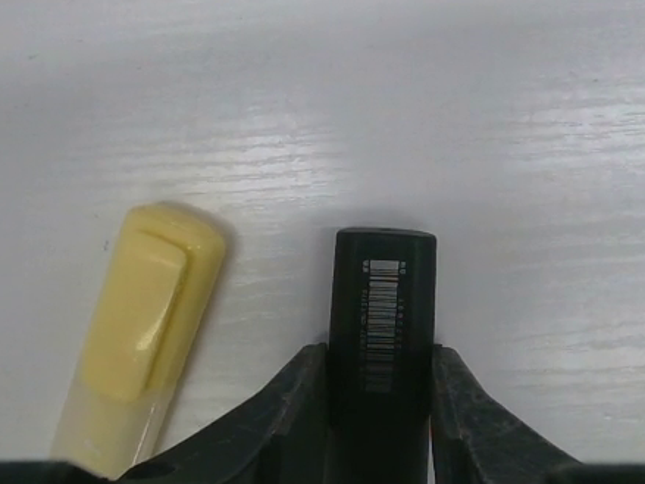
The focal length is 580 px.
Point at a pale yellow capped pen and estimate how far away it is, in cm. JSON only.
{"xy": [152, 321], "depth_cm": 12.9}
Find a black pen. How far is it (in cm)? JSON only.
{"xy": [382, 308], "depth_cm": 13.6}
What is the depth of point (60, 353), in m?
0.144
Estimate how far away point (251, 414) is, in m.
0.097
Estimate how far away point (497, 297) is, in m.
0.145
